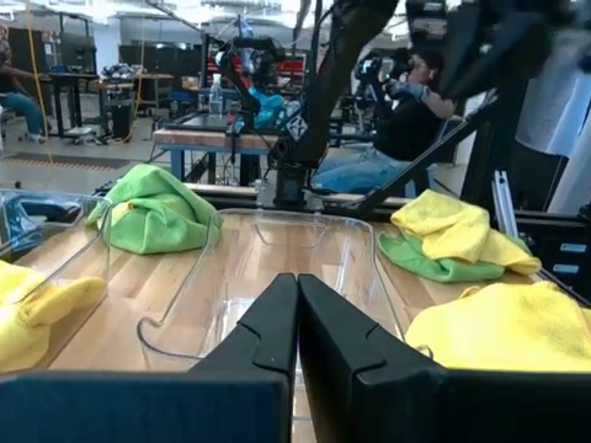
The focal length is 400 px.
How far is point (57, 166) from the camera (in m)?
3.76
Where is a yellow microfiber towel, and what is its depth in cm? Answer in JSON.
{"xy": [514, 326], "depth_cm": 30.7}
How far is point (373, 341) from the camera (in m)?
0.07
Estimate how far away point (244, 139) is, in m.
1.73
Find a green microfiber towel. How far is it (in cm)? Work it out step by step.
Location: (402, 247)
Opposite edges: (378, 242), (486, 280)
Size in pixels = sqrt((486 - 378)**2 + (280 - 242)**2) = 114 px
Real size ~ 15.8 cm
Distance = focal length * real size / size in pixels = 400 * 15.8 / 114 = 55.4 cm
